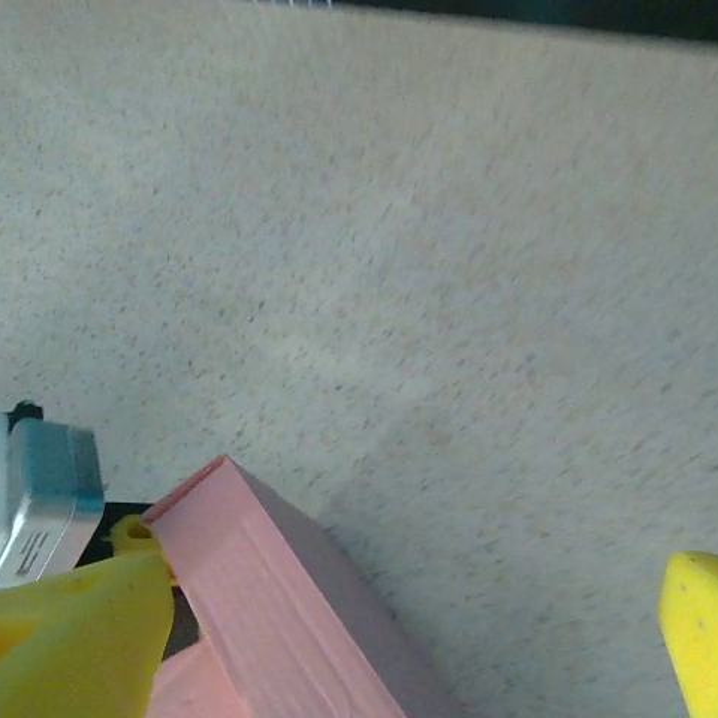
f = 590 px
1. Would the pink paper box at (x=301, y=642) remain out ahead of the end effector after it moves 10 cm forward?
no
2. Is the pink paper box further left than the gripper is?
yes
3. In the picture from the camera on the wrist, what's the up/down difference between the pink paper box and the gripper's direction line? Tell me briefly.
That's 8.6 cm down, gripper frame.
